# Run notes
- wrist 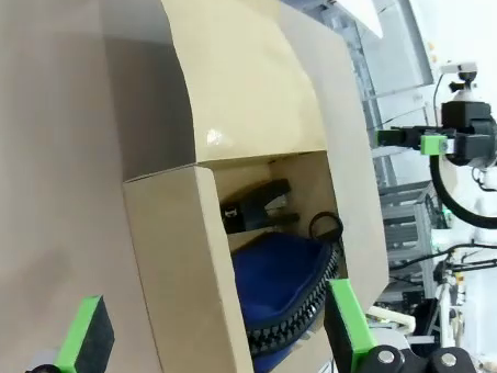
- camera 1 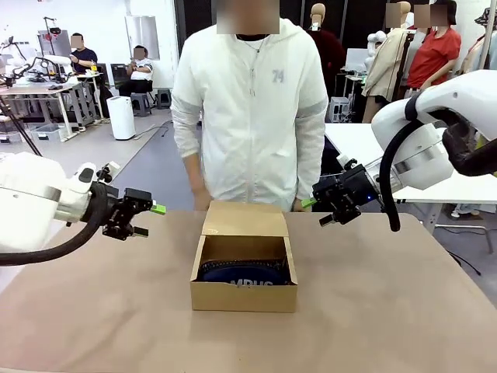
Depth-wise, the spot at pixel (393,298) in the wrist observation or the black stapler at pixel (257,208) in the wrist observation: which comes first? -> the black stapler at pixel (257,208) in the wrist observation
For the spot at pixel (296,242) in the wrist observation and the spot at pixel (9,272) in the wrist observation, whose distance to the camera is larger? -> the spot at pixel (296,242) in the wrist observation
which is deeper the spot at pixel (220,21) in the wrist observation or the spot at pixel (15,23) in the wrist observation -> the spot at pixel (220,21) in the wrist observation
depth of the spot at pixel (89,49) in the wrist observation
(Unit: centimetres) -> 30 centimetres
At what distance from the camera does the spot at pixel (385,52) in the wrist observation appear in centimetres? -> 360 centimetres
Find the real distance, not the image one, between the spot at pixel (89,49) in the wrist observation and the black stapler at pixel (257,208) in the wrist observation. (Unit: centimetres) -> 24 centimetres
